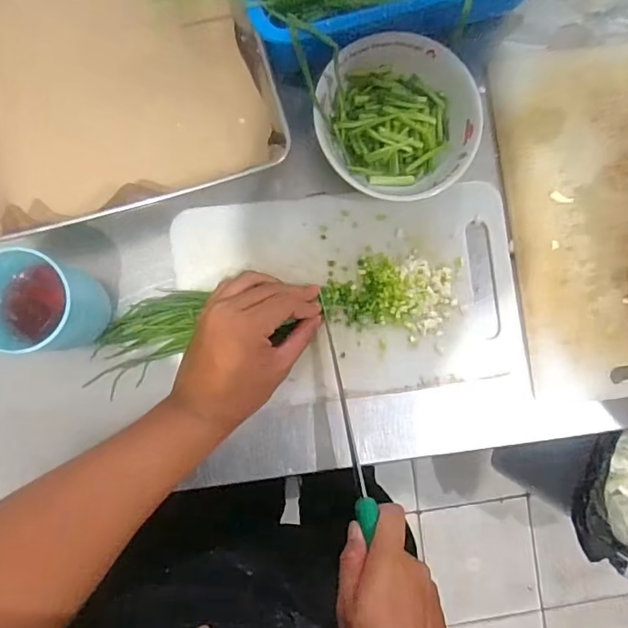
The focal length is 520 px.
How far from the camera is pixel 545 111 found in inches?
20.18

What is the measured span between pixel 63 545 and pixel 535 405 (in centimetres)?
42.6

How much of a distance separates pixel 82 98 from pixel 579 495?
1024 mm

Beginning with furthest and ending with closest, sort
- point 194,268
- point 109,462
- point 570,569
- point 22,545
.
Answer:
point 570,569
point 194,268
point 109,462
point 22,545

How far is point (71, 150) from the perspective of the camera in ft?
1.603

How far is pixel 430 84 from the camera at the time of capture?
1.599ft

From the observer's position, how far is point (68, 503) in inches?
13.30

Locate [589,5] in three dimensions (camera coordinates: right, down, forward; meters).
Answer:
(0.276, -0.309, 0.521)

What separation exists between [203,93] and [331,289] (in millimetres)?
225

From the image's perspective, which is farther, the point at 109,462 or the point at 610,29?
the point at 610,29

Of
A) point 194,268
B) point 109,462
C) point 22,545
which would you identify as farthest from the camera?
point 194,268

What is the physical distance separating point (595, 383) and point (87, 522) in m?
0.469

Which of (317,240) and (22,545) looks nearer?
(22,545)

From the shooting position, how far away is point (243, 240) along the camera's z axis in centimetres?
49.5

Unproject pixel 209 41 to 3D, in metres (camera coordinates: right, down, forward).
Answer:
(-0.099, -0.260, 0.495)

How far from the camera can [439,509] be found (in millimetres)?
1400

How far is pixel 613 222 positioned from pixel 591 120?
0.103m

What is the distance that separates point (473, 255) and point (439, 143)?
113 millimetres

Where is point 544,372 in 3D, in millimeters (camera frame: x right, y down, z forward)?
(228, 57, 514)

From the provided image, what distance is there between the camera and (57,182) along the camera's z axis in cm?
48.3

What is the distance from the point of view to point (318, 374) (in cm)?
49.4

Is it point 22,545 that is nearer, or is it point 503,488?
point 22,545

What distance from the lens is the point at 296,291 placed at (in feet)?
1.538
